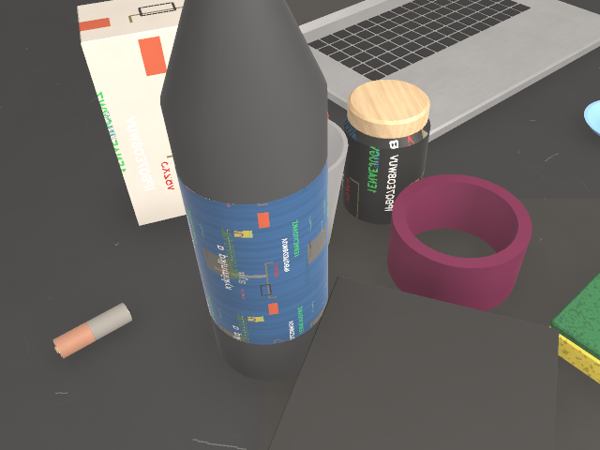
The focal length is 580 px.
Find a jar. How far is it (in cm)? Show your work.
Location: (383, 146)
Opposite edges: (384, 224), (387, 80)
Size in pixels = sqrt((387 - 384)^2 + (224 - 80)^2) = 144 px
Real size: about 10.9 cm
Depth = focal length * real size / size in pixels = 580 * 10.9 / 144 = 43.9 cm
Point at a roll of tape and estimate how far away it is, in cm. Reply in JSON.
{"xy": [467, 215], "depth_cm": 44.1}
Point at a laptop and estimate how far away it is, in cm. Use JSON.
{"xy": [444, 48], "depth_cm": 64.4}
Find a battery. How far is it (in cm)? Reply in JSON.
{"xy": [92, 330], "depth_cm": 38.3}
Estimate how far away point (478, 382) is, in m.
0.31
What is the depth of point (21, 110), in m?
0.61
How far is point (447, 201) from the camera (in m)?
0.44
